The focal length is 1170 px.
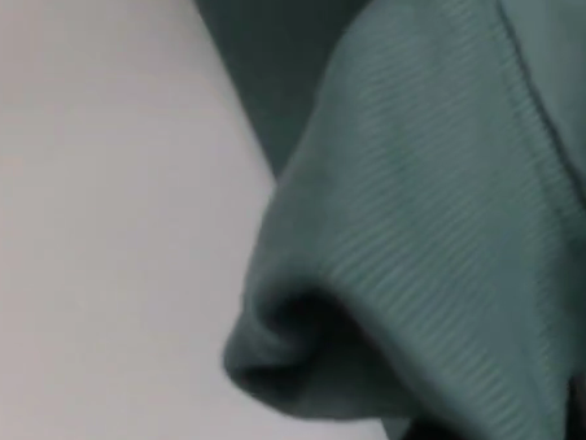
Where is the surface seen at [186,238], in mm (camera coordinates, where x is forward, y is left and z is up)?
(188, 16, -3)

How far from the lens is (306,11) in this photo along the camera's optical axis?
0.179m

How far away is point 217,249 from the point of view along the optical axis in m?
0.189

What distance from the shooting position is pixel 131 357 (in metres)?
0.194

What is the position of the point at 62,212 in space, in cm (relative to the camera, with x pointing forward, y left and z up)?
(18.7, 3.4, 0.1)

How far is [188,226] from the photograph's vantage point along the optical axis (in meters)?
0.188

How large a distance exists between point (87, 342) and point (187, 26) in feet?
0.171

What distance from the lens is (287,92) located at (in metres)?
0.180

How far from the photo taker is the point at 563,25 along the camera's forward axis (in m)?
0.170

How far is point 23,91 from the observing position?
0.600 ft

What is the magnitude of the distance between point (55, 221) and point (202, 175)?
0.023 m

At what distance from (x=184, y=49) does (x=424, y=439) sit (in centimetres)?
9.6

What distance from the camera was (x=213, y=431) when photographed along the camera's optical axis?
0.197m

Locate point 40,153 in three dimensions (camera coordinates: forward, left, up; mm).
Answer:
(185, 37, 10)

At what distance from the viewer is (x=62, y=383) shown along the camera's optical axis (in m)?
0.195
